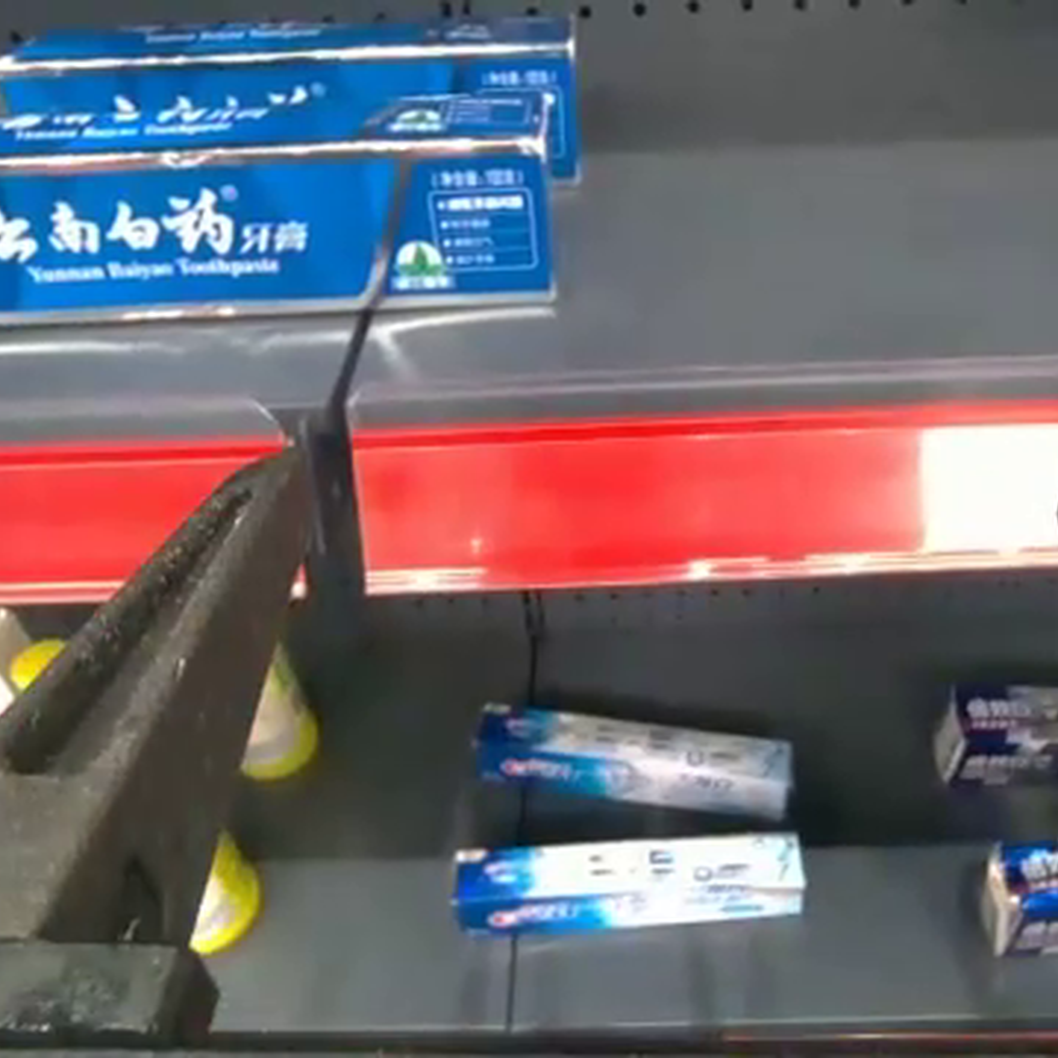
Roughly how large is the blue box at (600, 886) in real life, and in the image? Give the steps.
Real size ≈ 20.1 cm
Edges: (453, 895), (802, 874)
Size in pixels = sqrt((802 - 453)^2 + (895 - 874)^2) = 350 px
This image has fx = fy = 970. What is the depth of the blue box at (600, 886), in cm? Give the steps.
Depth = focal length * real size / size in pixels = 970 * 20.1 / 350 = 55.7 cm
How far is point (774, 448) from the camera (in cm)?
22.9
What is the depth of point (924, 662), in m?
0.693
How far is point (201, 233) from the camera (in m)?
0.251
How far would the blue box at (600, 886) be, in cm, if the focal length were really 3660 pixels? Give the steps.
Depth = focal length * real size / size in pixels = 3660 * 20.1 / 350 = 210.2 cm
